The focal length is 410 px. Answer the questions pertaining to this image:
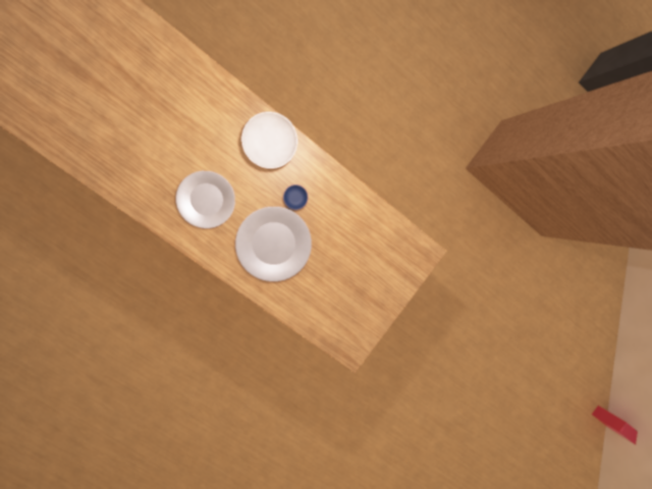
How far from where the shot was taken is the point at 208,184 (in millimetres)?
1413

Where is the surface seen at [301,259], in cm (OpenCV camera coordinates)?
(-9.1, 5.4, 148.4)

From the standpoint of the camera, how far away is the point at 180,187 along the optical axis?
1.387 meters

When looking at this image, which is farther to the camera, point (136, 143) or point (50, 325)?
point (50, 325)

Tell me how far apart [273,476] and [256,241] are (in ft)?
5.486

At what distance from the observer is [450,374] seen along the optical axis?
2521mm

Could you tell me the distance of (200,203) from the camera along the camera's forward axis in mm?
1415

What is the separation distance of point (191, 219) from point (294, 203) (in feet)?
1.200

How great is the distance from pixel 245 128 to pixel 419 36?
1.425m

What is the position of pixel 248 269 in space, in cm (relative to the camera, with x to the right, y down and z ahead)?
(-27.9, 8.9, 145.2)

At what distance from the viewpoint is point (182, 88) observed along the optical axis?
4.493 feet

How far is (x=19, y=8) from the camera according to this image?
126.8 centimetres

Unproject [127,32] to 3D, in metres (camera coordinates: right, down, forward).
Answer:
(-0.646, -0.693, 1.324)

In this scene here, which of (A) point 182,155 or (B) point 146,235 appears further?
(B) point 146,235

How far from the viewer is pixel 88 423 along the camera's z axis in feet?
7.202

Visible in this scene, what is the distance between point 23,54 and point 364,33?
158.7cm

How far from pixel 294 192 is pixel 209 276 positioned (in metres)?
0.987

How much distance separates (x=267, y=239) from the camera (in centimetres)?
146.6

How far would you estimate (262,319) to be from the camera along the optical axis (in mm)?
2290

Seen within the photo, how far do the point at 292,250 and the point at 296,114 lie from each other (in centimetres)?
101.8
